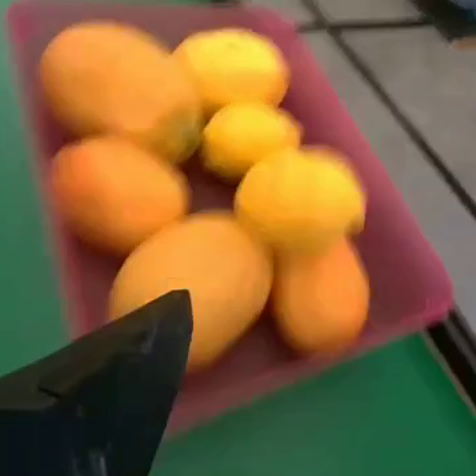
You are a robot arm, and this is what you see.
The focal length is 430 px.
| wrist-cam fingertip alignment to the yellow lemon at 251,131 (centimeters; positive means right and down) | (-3.8, -2.3) |
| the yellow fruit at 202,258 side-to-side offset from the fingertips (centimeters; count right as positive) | -5.2 |
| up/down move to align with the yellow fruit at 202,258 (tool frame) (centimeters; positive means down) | 2.1 |
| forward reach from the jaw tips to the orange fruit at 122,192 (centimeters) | 11.4 |
